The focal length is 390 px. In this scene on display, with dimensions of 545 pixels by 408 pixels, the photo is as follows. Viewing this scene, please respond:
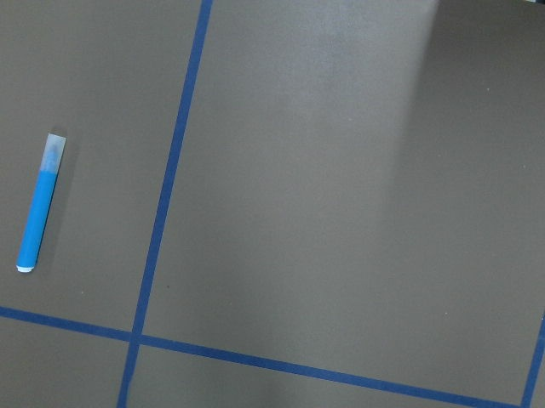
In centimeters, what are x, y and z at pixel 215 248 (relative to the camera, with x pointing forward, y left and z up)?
(38.4, 5.6, -4.5)

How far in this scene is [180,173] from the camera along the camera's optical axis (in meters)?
0.38

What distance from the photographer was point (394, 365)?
39.3 cm

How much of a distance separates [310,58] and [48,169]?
10.53 inches

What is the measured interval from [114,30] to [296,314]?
0.33 metres

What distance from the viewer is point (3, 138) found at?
37.3cm

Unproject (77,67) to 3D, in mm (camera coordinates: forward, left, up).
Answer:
(372, 185, 129)

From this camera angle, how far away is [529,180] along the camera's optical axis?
1.272ft

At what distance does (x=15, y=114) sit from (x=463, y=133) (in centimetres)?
43.2

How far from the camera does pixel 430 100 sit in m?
0.38

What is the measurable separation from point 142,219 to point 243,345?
15.9 centimetres

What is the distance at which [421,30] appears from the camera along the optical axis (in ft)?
1.24

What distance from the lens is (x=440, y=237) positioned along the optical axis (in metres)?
0.39

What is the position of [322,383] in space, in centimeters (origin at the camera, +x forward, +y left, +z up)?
(39.3, -5.0, -18.2)

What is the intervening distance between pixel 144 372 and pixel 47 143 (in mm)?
240

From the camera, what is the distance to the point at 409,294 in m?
0.39

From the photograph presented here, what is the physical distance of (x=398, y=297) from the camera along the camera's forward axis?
0.39 metres

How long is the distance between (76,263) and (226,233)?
0.15 meters
